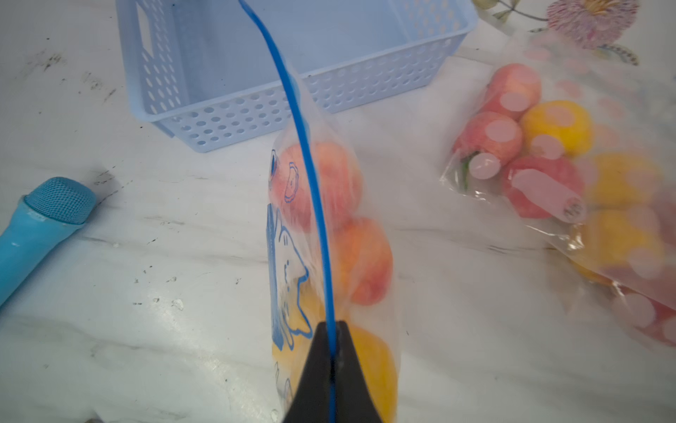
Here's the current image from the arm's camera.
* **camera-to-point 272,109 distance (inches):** 9.3
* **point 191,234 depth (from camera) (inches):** 10.2
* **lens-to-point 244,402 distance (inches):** 8.8
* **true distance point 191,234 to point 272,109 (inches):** 6.1
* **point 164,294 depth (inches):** 9.6
